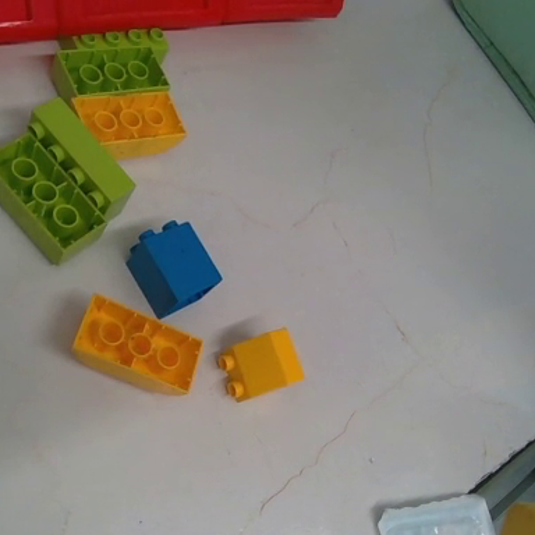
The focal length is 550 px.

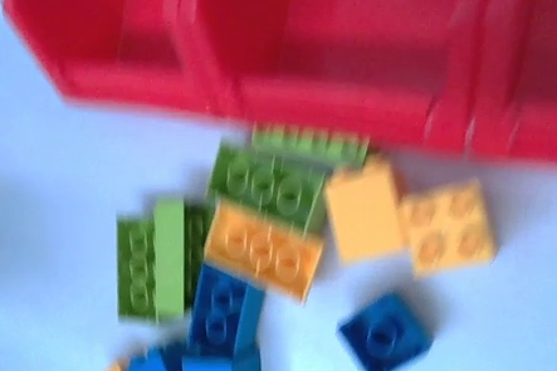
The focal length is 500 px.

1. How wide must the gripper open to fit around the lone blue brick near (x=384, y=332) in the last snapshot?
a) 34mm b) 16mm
a
